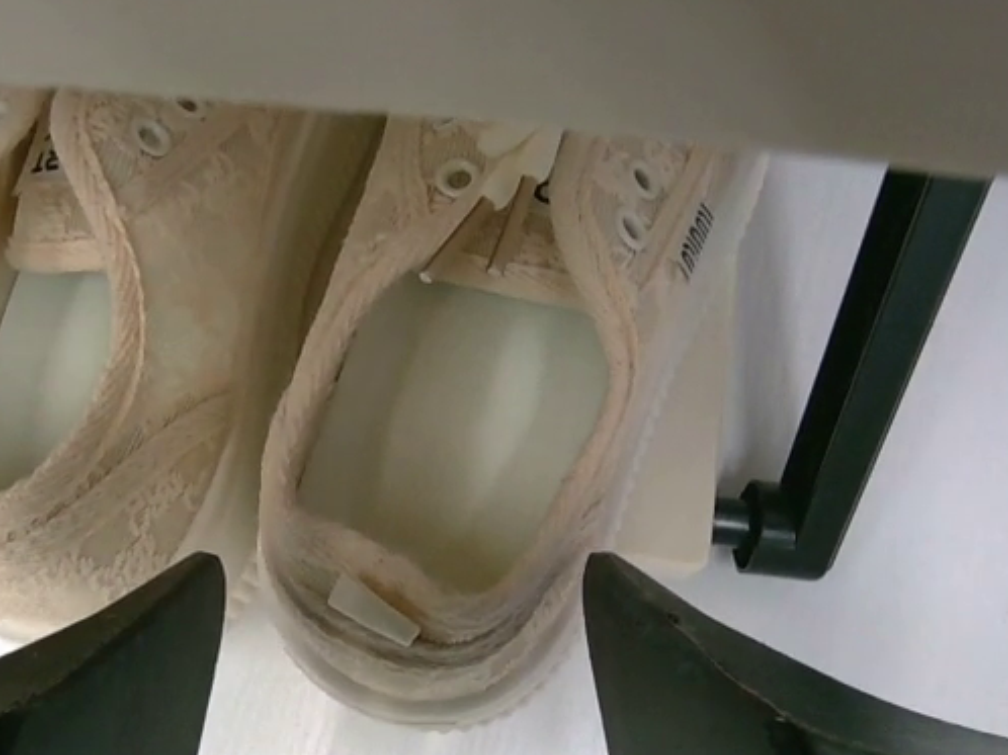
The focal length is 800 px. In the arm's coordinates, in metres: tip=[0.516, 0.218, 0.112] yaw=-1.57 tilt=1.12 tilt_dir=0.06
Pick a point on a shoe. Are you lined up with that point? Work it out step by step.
Shoe: pixel (15, 270)
Where the gripper would land if lowered vertically: (403, 571)
Offset right in the picture ≈ -0.101 m
Offset up in the picture ≈ 0.077 m
Picture right, in the arm's axes = (cos(yaw), sin(yaw)) = (cos(-1.57), sin(-1.57)) = (0.001, -1.000)
Picture up, in the arm's axes = (-sin(yaw), cos(yaw)) = (1.000, 0.001)
Move = offset right × picture right + offset up × picture up = -0.101 × (0.001, -1.000) + 0.077 × (1.000, 0.001) = (0.077, 0.101) m
New position = tip + move = (0.516, 0.218) + (0.077, 0.101) = (0.593, 0.319) m
Length of the move = √(0.077² + 0.101²) = 0.127 m
Lined up (within 0.02 m)? 0.127 ≥ 0.02, so no
